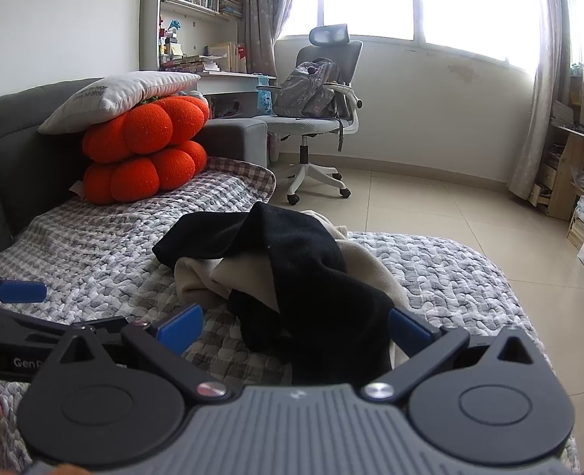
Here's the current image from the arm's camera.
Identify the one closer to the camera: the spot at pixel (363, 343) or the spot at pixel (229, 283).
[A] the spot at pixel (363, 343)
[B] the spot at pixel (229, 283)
[A]
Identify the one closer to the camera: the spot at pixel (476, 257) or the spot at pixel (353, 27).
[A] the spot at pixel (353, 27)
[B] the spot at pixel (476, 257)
[B]
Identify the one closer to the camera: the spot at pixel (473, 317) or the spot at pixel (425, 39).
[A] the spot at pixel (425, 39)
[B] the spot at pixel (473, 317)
[B]
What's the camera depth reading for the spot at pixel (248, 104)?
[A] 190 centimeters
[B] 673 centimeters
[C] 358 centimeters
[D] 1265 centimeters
[A]
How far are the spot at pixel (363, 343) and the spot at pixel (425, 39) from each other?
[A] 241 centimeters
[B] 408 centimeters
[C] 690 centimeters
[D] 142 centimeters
[A]
